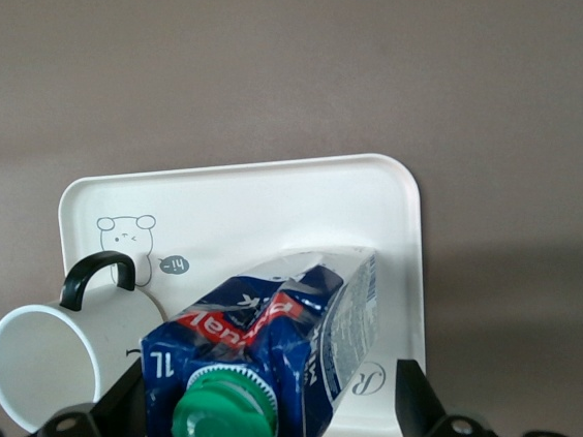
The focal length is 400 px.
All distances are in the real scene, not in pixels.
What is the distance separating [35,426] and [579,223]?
15.93 inches

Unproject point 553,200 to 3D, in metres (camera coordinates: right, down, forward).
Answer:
(0.176, -0.012, 0.260)

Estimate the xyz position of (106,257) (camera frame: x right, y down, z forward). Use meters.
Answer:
(-0.139, 0.030, 0.306)

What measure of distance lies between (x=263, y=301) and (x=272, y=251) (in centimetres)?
13.7

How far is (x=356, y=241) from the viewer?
298 mm

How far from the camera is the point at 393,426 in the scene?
29.9 cm

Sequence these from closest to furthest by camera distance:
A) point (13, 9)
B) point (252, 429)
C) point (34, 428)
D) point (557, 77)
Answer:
point (252, 429), point (557, 77), point (34, 428), point (13, 9)

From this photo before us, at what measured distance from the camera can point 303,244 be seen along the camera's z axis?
310 millimetres

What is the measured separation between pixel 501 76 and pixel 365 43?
97 mm

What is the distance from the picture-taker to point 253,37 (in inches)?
12.23

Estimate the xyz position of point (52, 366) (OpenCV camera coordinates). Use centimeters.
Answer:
(-19.3, 12.0, 32.7)

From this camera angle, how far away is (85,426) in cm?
10.9

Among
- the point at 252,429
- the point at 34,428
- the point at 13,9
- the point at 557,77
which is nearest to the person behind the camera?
the point at 252,429

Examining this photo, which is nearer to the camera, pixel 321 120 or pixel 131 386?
pixel 131 386

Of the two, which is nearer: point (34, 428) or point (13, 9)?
point (34, 428)

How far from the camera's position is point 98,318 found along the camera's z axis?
0.29 metres

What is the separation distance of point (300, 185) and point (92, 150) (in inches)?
7.64

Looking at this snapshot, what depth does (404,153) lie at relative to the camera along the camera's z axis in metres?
0.28

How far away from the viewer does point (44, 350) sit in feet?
1.07

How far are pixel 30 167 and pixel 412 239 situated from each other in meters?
0.35

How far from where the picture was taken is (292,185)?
0.31 meters

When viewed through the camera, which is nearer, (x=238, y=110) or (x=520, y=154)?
(x=520, y=154)

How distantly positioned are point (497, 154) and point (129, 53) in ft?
0.99
